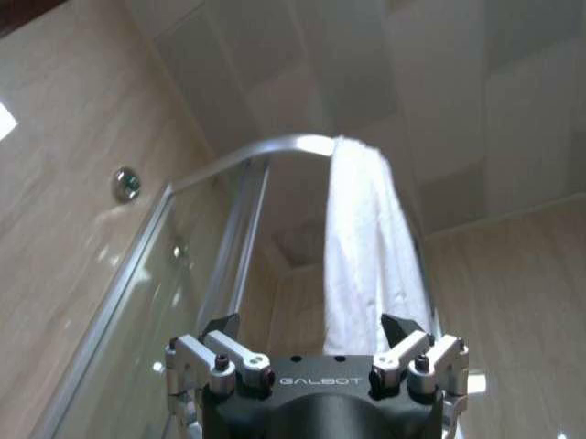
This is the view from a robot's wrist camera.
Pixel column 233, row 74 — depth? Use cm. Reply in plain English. 124.9 cm from the camera.
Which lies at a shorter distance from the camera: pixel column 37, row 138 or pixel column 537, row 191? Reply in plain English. Should be pixel column 37, row 138.
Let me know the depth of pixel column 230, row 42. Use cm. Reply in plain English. Maybe 118.4 cm.
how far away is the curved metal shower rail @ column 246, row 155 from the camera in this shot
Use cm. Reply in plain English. The depth is 101.0 cm.
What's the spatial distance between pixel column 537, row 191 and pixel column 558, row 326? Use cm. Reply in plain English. My estimate is 49.3 cm.
